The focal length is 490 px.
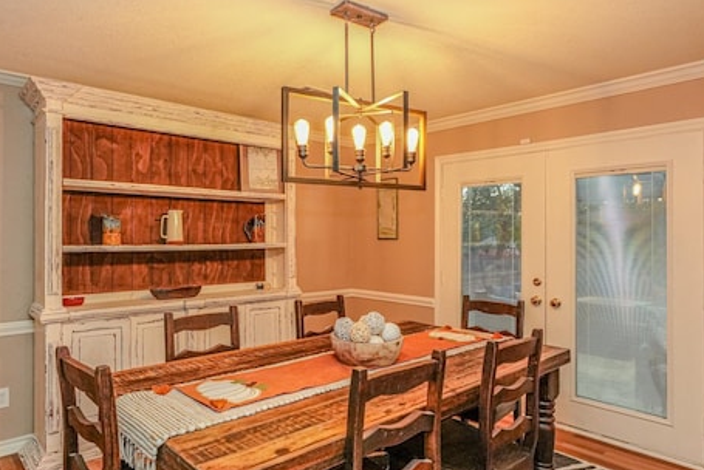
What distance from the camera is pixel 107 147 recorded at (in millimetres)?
3298

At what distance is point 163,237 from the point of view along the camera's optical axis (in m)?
3.49

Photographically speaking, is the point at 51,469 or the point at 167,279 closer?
the point at 51,469

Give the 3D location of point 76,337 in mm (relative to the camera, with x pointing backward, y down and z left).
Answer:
(-2829, 624, 1674)

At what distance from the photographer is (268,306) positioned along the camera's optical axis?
3793 millimetres

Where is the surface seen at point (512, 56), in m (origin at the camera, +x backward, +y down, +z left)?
(-2.91, -1.00, -0.89)

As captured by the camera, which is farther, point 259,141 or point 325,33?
point 259,141

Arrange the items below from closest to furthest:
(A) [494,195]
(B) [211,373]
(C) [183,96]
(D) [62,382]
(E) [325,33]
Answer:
(D) [62,382], (B) [211,373], (E) [325,33], (C) [183,96], (A) [494,195]

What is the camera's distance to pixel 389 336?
2219 mm

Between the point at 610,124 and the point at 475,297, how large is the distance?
5.15ft

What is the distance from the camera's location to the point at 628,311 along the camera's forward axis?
3.42m

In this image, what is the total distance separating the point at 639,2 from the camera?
2319 millimetres

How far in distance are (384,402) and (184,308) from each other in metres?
1.96

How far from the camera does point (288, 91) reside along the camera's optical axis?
2.09 m

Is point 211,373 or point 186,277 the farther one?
point 186,277

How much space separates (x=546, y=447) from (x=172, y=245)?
263 cm

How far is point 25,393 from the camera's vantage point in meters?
2.95

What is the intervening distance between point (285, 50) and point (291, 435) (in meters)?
2.01

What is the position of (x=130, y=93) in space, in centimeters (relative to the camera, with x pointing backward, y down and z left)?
(-330, -97, 152)

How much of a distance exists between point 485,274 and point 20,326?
338cm

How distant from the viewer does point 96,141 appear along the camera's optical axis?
325 centimetres

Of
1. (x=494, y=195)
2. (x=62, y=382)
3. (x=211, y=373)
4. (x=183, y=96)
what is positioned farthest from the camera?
(x=494, y=195)

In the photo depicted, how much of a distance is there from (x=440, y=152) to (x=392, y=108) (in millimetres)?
2163
